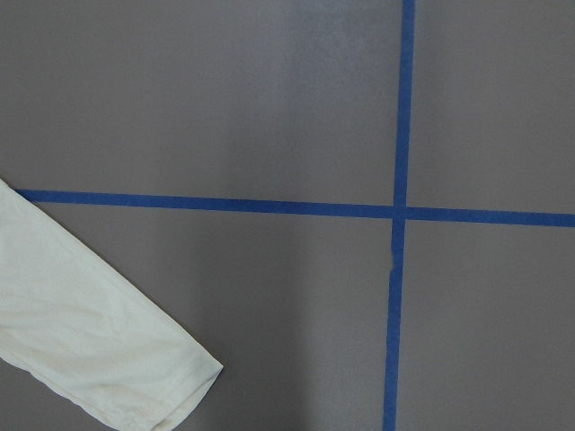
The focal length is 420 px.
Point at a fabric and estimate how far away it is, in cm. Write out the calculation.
Pixel: (78, 327)
Edge pixels: (33, 375), (115, 271)
Apparent size = sqrt((115 - 33)^2 + (375 - 271)^2) = 132 px
Physical size: about 11.1 cm
Depth = focal length * physical size / apparent size = 420 * 11.1 / 132 = 35.3 cm
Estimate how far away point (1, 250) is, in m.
0.35
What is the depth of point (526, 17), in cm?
32.1
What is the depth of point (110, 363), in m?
0.34
